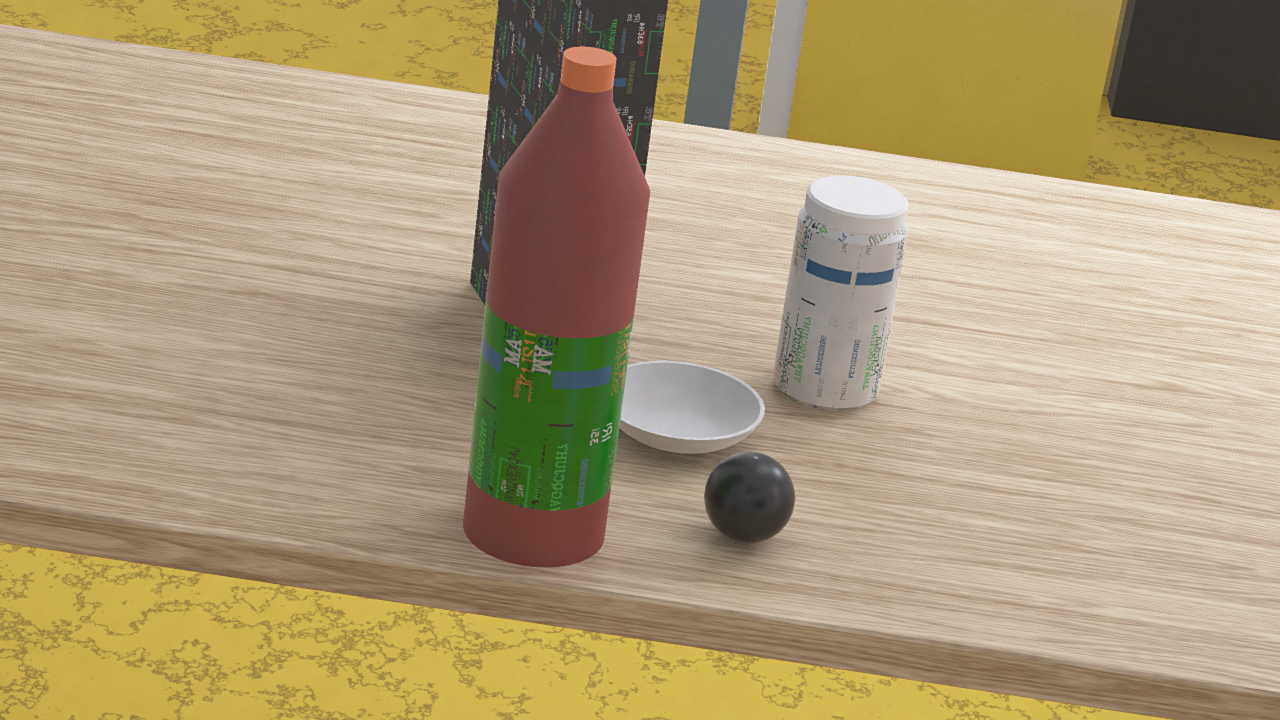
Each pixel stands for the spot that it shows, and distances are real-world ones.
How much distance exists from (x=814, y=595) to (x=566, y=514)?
0.523 feet

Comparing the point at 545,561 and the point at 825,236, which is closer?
the point at 545,561

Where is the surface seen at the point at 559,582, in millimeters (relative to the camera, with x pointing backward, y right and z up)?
(-1545, -48, -133)

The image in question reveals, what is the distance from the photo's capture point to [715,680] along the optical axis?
9.391 ft

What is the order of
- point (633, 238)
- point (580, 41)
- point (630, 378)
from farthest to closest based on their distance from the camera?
point (630, 378)
point (580, 41)
point (633, 238)

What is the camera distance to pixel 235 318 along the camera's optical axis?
180.5cm

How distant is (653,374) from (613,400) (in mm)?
235

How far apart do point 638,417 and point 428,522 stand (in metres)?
0.206

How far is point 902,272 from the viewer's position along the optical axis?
2014 mm

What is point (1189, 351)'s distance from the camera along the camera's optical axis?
194.8 cm

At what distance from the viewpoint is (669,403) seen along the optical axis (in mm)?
1758

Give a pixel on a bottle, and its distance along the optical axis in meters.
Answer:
(557,327), 1.485 meters

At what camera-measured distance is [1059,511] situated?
5.573 feet

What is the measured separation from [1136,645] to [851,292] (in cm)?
32.4

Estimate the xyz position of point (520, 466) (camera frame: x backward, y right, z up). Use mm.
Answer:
(-1528, -71, -63)

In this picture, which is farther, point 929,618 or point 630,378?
point 630,378

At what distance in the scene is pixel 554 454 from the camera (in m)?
1.523

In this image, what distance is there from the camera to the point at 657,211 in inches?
81.24

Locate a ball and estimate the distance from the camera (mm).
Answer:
[749, 497], 1579 mm
